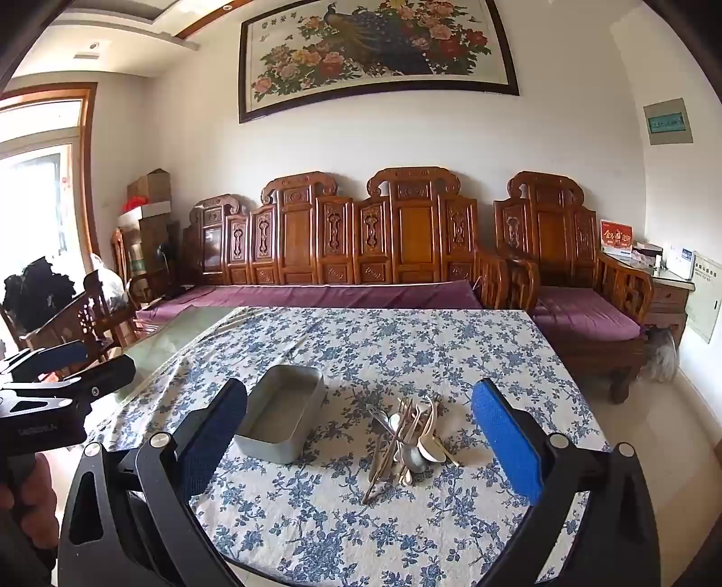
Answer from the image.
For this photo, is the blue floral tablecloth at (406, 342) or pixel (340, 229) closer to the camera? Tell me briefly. Looks like the blue floral tablecloth at (406, 342).
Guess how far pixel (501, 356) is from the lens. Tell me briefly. It's roughly 60.6cm from the lens.
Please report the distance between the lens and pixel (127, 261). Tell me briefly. Depth: 150.3cm.
